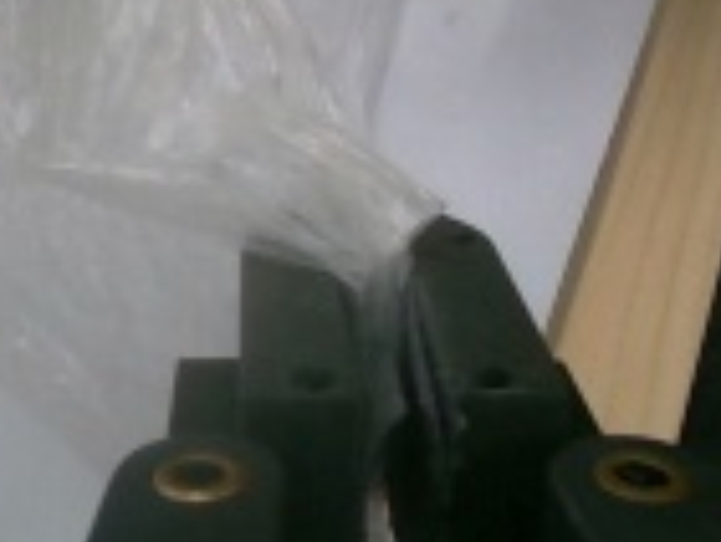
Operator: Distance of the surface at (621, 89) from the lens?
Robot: Approximately 0.220 m
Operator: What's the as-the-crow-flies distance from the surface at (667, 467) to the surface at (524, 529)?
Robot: Approximately 0.011 m
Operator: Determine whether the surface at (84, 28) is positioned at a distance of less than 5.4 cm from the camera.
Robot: No
